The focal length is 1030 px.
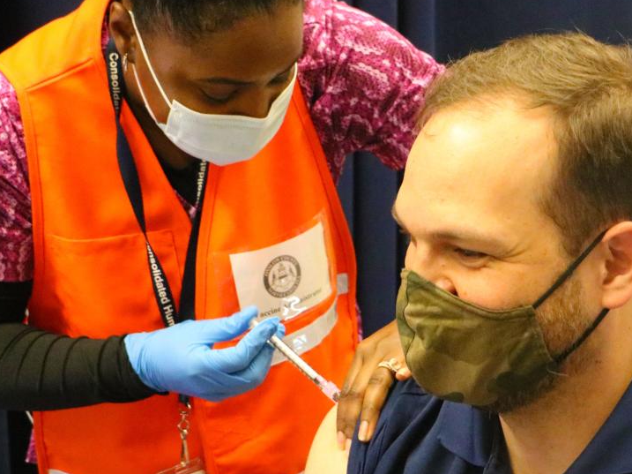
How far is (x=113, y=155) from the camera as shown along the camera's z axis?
4.39 ft

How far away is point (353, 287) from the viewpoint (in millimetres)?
1583

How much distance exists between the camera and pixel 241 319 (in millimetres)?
1322

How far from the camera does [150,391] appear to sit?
1316 mm

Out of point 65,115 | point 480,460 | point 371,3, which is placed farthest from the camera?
point 371,3

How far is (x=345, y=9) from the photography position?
4.83ft

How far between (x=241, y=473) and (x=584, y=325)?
0.62 metres

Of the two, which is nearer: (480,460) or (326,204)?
(480,460)

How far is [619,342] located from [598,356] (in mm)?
27

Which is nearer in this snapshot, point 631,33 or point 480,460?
point 480,460

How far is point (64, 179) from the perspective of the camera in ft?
4.27

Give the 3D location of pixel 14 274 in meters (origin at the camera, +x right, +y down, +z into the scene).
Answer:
(-0.38, 0.05, 1.32)

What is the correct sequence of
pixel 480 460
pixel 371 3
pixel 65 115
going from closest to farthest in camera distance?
pixel 480 460
pixel 65 115
pixel 371 3

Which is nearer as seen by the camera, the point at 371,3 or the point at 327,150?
the point at 327,150

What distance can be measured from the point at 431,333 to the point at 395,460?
0.19 meters

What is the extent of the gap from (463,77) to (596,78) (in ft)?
0.44

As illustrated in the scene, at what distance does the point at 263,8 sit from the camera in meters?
1.15

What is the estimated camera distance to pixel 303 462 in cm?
152

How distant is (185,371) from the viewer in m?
1.26

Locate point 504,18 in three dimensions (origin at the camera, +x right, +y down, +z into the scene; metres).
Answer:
(0.38, -0.44, 2.07)

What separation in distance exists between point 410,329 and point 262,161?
17.3 inches

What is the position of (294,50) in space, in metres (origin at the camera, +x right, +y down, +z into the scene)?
(-0.02, -0.22, 1.22)

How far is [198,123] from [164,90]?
6cm
